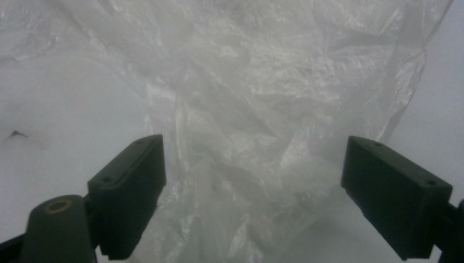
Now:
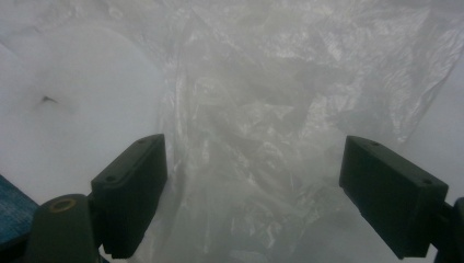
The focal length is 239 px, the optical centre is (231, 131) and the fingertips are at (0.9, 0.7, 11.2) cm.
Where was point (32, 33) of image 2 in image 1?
[8, 64]
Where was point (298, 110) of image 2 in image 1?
[280, 139]
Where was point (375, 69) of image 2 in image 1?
[350, 98]
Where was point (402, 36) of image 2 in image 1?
[373, 69]
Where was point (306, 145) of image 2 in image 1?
[288, 172]
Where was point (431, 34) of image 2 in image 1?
[398, 67]
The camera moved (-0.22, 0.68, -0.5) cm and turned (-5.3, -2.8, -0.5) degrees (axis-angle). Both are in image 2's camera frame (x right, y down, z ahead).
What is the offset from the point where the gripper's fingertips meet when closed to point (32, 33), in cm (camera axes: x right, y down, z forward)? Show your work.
In image 1: (8, 64)
Lens distortion: small
Corrected for the turn = (8, 64) rotated by (5.3, 2.8, 0.5) degrees = (23, 41)
Parallax in x = 23 − 32 = -9 px, too small to triangulate
Depth by eye ≈ 15.6 cm
Right of the camera ≈ -13.2 cm
Down from the camera ≈ -6.5 cm
Offset = (right, down, depth) − fingertips = (-13.2, -6.5, 15.6) − (0.9, 0.7, 11.2) = (-14.1, -7.2, 4.4) cm
Between the fingers? no
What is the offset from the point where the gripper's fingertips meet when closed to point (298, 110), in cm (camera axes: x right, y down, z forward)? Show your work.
In image 1: (280, 139)
Lens distortion: small
Corrected for the turn = (280, 139) rotated by (5.3, 2.8, 0.5) degrees = (292, 117)
Parallax in y = 117 − 110 = 7 px, too small to triangulate
Depth by eye ≈ 13.6 cm
Right of the camera = (x − centre x) × depth / focal length = (298 − 231) × 13.6 / 239 = 3.8 cm
Down from the camera = (y − centre y) × depth / focal length = (110 − 131) × 13.6 / 239 = -1.2 cm
Offset = (right, down, depth) − fingertips = (3.8, -1.2, 13.6) − (0.9, 0.7, 11.2) = (2.9, -1.9, 2.4) cm
Between the fingers? no
